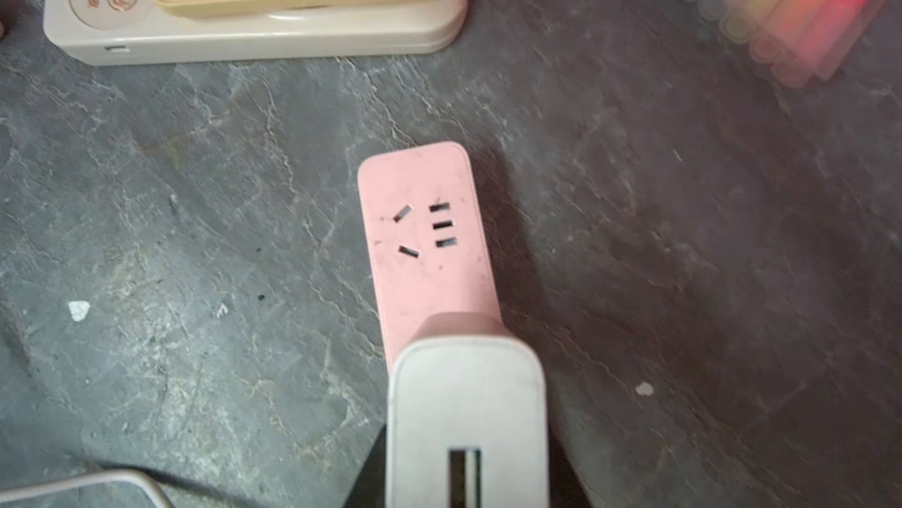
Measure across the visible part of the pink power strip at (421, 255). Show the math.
Physical size ≈ 4.4 cm
Opposite edges: (371, 265), (486, 243)
Size in pixels = √((486 - 371)² + (265 - 243)²) = 117 px
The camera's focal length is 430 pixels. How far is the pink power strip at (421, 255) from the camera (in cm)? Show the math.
Depth = focal length · physical size / size in pixels = 430 · 4.4 / 117 = 16.2 cm
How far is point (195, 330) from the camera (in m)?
0.179
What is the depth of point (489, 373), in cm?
7.0
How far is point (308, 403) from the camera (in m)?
0.177
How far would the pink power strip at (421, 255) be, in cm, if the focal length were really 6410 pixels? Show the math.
Depth = focal length · physical size / size in pixels = 6410 · 4.4 / 117 = 241.1 cm
